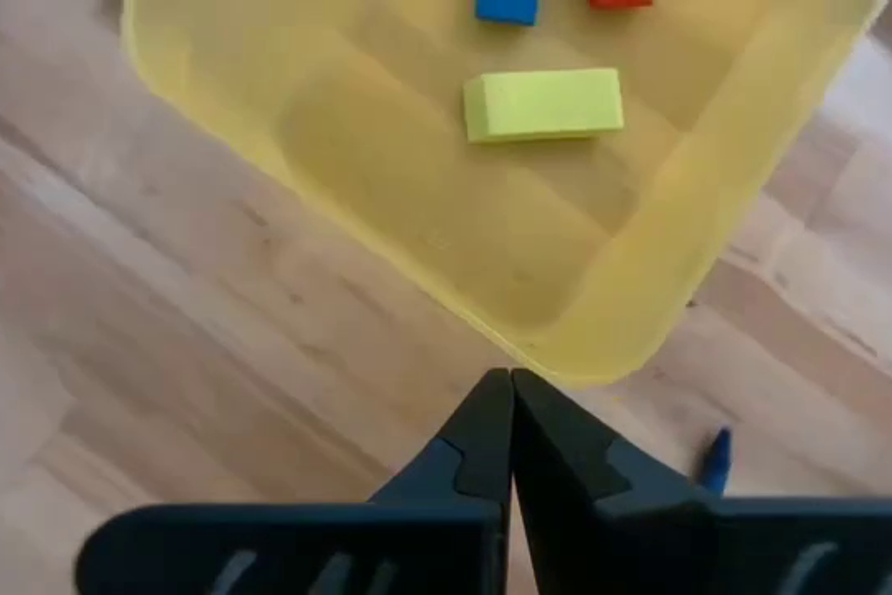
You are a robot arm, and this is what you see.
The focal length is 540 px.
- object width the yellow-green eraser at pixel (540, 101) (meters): 0.022
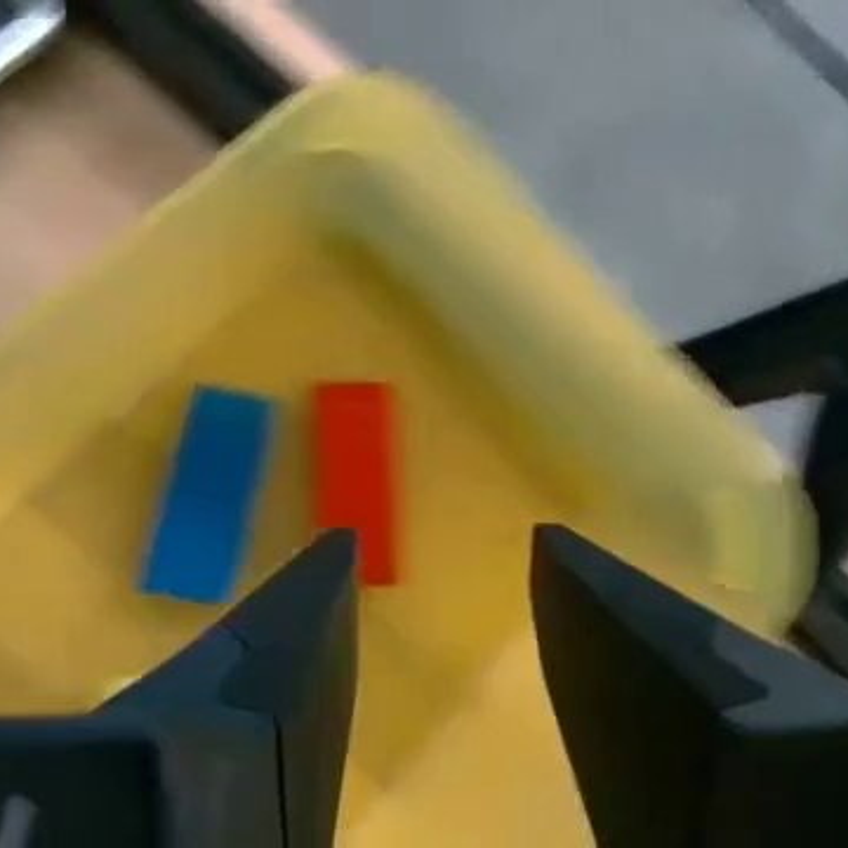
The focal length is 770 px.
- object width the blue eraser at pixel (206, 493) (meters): 0.021
